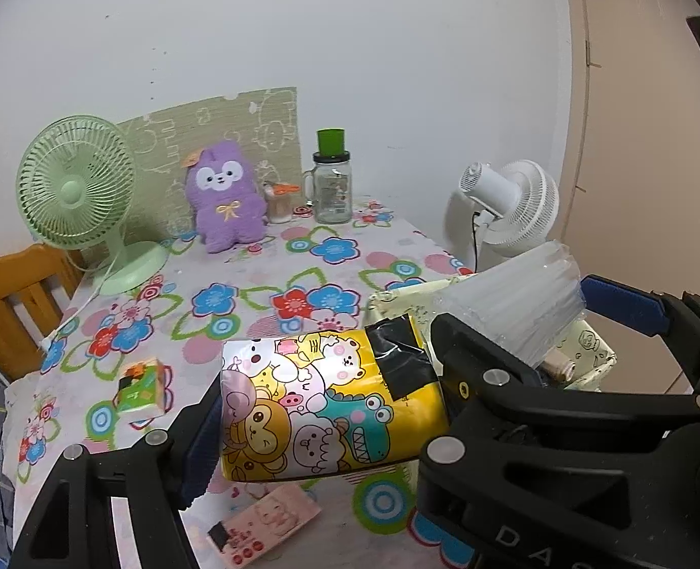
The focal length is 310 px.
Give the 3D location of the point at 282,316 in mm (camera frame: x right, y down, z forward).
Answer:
(-86, 41, 396)

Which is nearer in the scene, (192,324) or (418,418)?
(418,418)

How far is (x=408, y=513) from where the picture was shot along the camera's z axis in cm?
19.7

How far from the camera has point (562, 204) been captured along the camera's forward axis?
103.1 centimetres

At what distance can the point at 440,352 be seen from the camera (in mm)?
107

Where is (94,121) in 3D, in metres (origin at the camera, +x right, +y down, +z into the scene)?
(-0.351, -0.234, 0.282)

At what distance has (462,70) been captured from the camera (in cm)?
67.2

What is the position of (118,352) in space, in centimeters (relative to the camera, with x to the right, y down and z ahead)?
(-31.5, 9.1, 33.3)

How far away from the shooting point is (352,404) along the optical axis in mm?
93

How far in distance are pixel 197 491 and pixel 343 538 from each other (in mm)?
187

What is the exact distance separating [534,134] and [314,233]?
0.909 meters

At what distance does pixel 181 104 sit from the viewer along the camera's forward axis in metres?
0.483

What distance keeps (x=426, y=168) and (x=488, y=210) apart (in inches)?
8.00

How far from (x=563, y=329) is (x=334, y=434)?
4.38 inches

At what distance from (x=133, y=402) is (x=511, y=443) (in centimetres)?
33.1

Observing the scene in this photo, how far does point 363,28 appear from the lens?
53.2 centimetres

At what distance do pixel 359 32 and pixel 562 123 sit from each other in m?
0.859

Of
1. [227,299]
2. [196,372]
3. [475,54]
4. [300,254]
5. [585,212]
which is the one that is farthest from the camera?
[585,212]

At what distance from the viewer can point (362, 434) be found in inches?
3.44

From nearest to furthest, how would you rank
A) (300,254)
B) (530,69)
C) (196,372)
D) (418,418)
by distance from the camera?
1. (418,418)
2. (196,372)
3. (300,254)
4. (530,69)

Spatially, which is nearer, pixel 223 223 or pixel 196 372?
pixel 196 372

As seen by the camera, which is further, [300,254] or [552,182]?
[552,182]

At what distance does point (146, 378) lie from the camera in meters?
0.273
